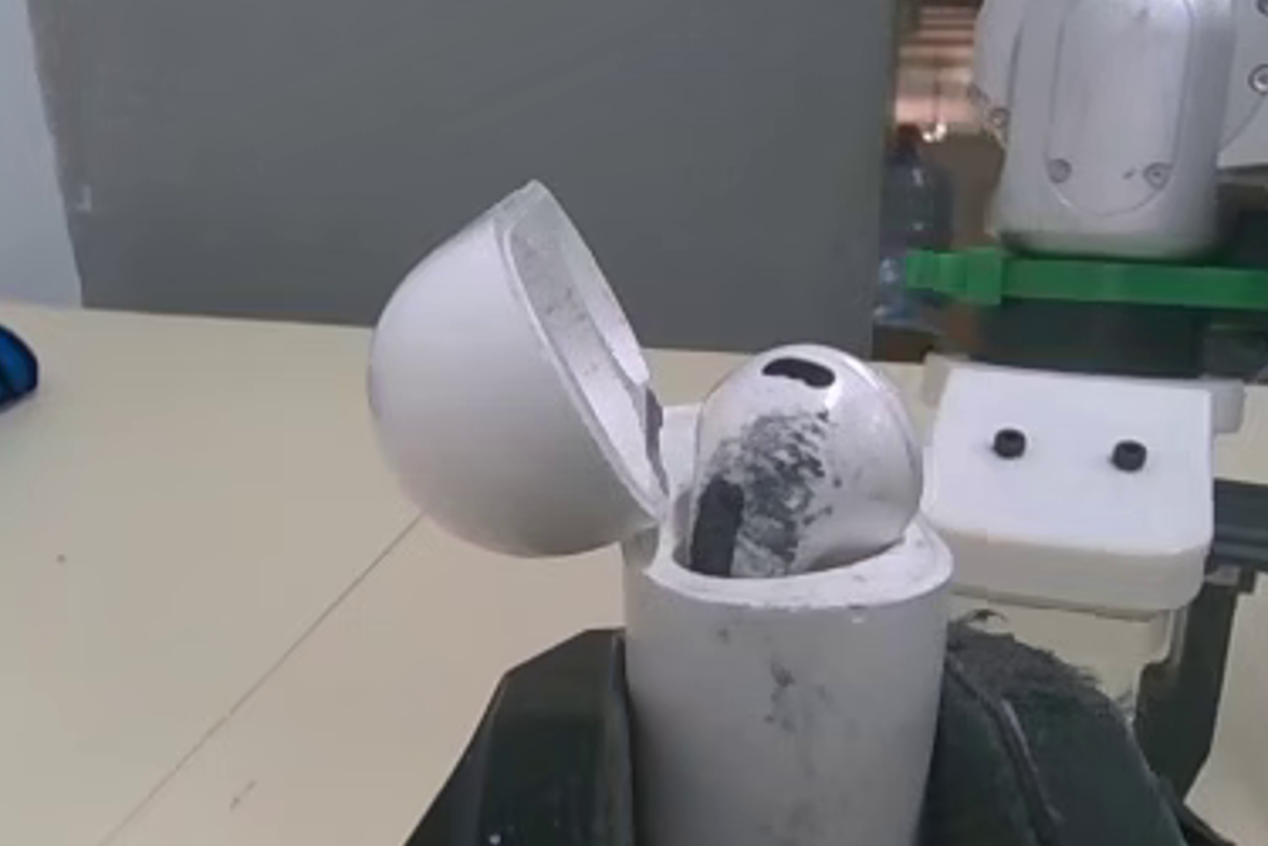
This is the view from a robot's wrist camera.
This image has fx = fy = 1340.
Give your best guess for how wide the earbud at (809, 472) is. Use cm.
1.3 centimeters

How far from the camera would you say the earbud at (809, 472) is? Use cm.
7.8 centimeters

